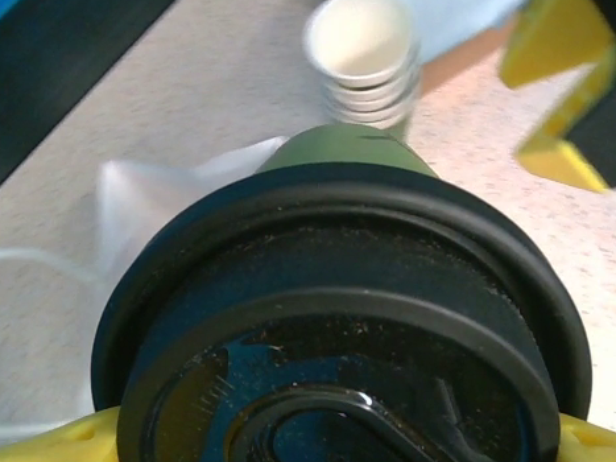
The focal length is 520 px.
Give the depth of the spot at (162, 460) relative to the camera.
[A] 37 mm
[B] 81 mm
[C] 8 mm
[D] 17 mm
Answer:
[B] 81 mm
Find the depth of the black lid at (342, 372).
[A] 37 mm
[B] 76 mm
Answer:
[B] 76 mm
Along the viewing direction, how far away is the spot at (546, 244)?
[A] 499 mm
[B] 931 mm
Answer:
[A] 499 mm
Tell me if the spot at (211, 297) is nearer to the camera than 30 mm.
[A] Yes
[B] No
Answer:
[B] No
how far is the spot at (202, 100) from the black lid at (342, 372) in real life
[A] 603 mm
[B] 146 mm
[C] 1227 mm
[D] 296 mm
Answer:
[A] 603 mm
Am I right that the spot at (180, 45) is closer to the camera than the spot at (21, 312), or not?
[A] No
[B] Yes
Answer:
[A] No
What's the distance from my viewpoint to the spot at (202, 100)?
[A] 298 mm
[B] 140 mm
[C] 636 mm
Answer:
[C] 636 mm
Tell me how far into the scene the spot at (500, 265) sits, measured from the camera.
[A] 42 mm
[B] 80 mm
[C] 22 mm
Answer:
[B] 80 mm
